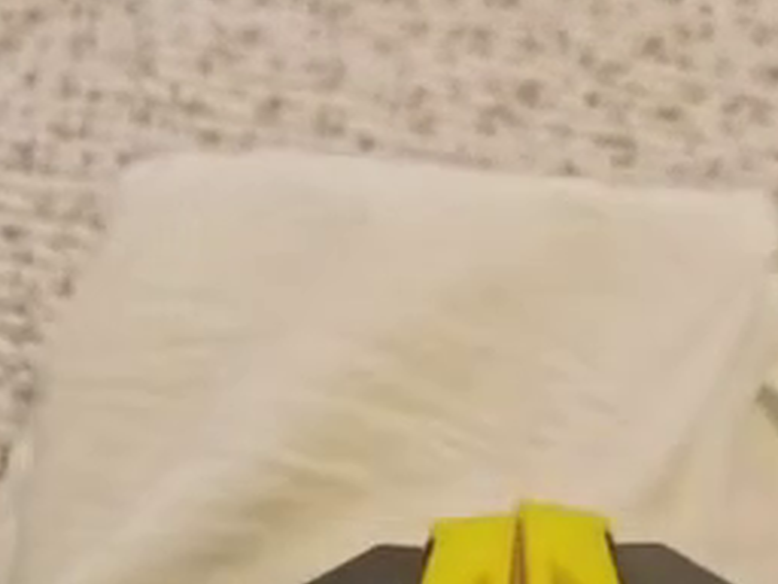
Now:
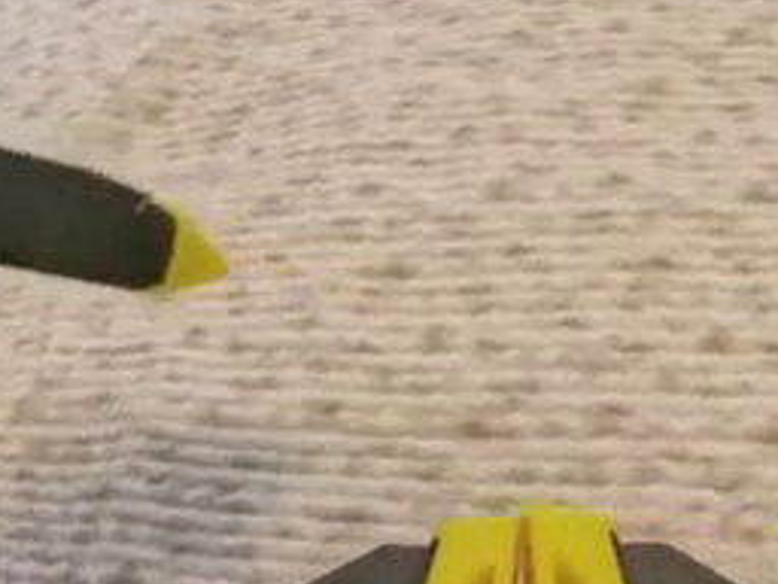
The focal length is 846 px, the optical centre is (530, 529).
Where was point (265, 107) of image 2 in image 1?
[61, 18]
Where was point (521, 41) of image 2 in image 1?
out of view
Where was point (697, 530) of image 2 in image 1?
out of view
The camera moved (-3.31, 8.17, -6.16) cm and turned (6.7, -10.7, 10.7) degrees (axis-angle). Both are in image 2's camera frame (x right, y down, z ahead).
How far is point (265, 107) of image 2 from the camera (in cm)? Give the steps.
Match in image 1: (61, 18)
Lens distortion: too large to triangulate
Estimated depth: about 41.8 cm
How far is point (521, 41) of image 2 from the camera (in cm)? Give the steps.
Match in image 1: out of view, so can't triangulate
Estimated depth: about 40.5 cm
